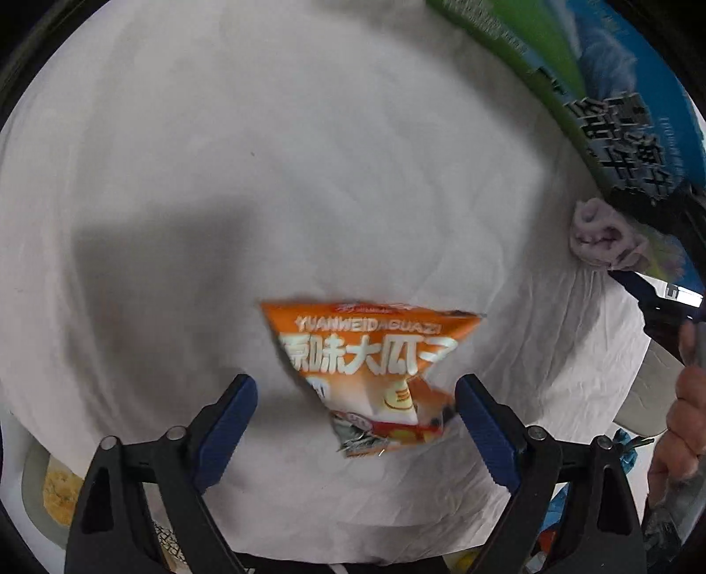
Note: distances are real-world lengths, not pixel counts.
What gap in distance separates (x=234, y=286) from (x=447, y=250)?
0.076 meters

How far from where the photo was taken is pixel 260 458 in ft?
0.329

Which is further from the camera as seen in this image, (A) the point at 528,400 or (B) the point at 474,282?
(A) the point at 528,400

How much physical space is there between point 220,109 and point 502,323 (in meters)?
0.142

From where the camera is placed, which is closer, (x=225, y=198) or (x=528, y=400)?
(x=225, y=198)

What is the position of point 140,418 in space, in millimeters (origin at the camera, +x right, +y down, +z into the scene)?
(-94, 52, 82)

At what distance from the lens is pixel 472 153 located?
0.089 meters

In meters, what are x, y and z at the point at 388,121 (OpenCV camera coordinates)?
(0.012, -0.062, 0.080)

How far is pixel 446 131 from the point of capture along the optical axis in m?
0.085

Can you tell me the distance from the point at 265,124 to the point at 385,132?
4.1 cm

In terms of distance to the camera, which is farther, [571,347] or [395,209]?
[571,347]

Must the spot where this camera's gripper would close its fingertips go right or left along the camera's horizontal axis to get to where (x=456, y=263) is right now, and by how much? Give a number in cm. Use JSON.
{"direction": "right", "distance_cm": 3.9}

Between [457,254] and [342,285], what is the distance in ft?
0.148

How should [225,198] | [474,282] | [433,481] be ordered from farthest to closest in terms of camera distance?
1. [433,481]
2. [474,282]
3. [225,198]

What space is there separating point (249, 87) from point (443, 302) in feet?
0.350

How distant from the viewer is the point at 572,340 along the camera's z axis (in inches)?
5.10

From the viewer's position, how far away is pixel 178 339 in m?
0.081

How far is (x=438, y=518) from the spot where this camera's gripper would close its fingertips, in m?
0.138

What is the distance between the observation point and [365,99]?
0.249 ft

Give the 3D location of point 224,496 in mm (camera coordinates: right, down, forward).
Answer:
(-69, 104, 101)

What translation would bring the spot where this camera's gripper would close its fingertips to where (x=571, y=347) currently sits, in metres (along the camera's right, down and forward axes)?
(0.140, -0.003, 0.001)

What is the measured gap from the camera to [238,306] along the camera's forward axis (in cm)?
8.4

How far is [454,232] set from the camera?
0.095m

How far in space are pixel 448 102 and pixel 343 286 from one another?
8.5 cm

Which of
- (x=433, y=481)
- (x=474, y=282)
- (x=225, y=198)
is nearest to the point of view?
(x=225, y=198)

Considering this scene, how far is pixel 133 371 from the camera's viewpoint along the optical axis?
0.078 m

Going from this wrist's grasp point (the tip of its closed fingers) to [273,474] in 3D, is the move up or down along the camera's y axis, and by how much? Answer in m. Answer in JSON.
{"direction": "down", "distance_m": 0.048}
